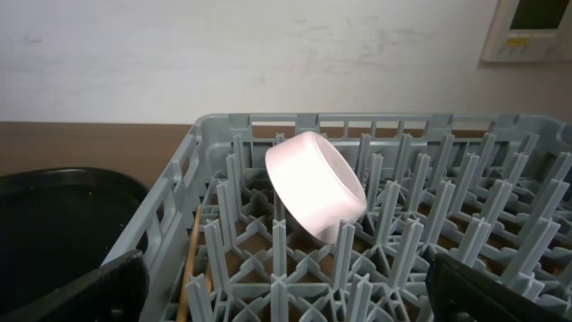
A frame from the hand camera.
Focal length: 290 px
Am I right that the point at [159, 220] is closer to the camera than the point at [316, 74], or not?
yes

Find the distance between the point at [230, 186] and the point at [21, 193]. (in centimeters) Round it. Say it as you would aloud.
thirty-three centimetres

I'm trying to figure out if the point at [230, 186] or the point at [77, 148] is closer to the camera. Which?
the point at [230, 186]

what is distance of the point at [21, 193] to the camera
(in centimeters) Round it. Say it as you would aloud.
forty-one centimetres

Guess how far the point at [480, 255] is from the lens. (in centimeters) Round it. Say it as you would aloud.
thirty-one centimetres

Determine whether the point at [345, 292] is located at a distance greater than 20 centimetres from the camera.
yes

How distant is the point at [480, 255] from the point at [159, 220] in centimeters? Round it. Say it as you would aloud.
thirty-four centimetres

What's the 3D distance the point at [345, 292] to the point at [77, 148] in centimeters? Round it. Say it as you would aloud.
fifty-four centimetres

